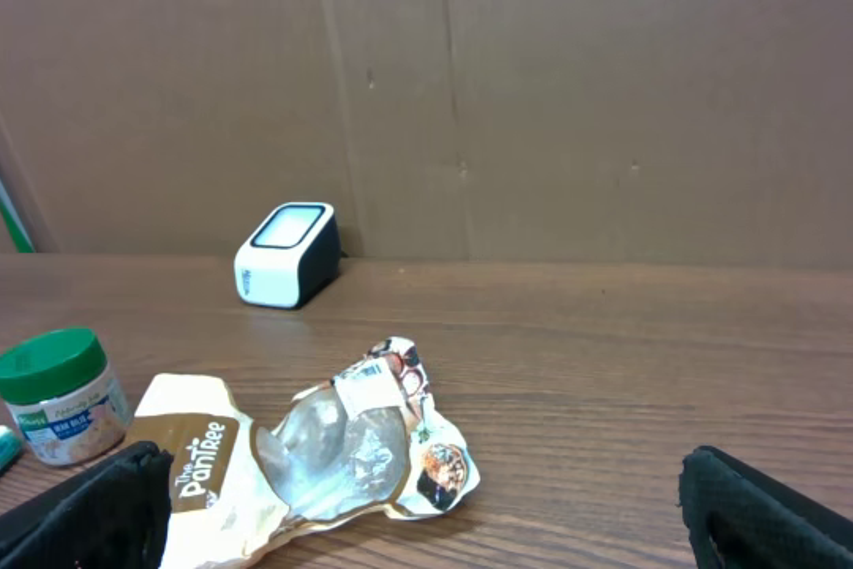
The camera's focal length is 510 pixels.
Q: sideways offset the jar vs gripper
[A] 267 mm right
[B] 267 mm left
A: [B]
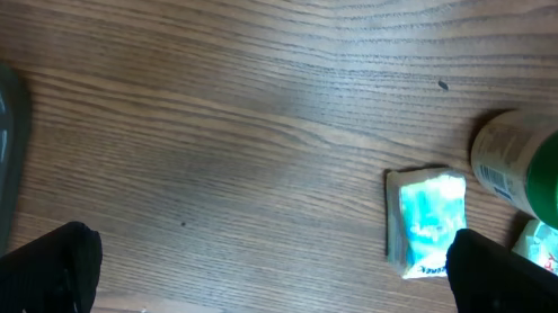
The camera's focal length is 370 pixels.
Q: sideways offset the jar vs gripper
[A] 154 mm right
[B] 154 mm left
A: [A]
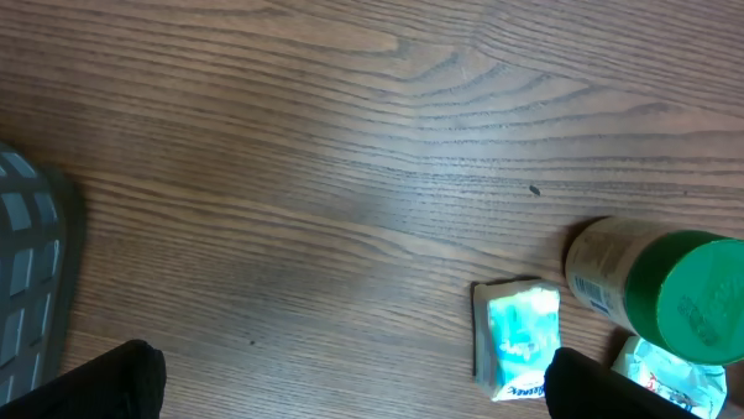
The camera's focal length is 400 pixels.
Q: sideways offset the jar vs gripper
[A] 153 mm left
[B] 153 mm right
A: [B]
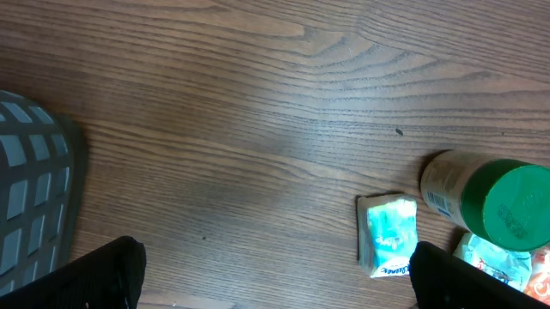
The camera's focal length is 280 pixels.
Q: sideways offset the jar vs gripper
[A] 152 mm left
[B] 152 mm right
A: [B]
